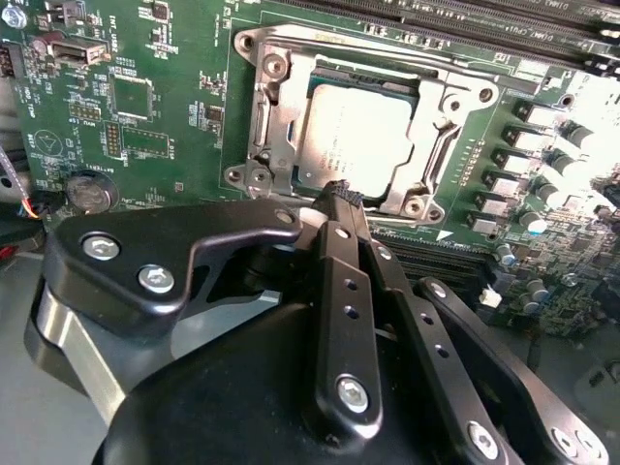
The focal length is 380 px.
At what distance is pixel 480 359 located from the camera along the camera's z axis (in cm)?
9.9

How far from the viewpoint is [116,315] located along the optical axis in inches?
2.65

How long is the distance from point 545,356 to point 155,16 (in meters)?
0.247

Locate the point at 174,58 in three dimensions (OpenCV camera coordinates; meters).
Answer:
(-0.052, -0.067, 0.148)

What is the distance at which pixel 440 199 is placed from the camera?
0.575 feet

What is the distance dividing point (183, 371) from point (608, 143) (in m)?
0.183

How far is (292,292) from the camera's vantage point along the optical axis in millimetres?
111

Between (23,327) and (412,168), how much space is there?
181 mm

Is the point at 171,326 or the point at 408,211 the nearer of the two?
the point at 171,326

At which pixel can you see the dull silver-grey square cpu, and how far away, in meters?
(355, 136), 0.152 meters

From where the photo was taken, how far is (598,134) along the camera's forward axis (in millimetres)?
147

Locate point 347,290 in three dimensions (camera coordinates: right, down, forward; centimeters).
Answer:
(0.9, 1.4, 9.0)

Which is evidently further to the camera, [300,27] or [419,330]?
[300,27]

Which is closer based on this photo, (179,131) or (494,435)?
(494,435)

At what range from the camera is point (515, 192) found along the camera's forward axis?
17.1 cm

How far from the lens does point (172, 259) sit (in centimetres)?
7.8

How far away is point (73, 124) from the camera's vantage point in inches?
6.52

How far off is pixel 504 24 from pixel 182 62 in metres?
0.119
